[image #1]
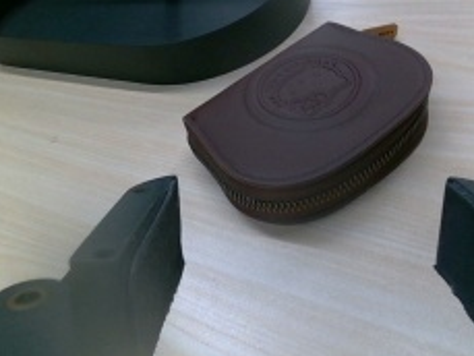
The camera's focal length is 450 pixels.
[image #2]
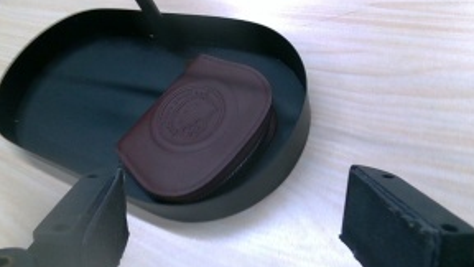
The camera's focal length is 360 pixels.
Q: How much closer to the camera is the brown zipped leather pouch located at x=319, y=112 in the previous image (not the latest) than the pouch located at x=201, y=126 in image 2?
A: 3.9cm
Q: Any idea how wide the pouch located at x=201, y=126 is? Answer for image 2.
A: 10.8cm
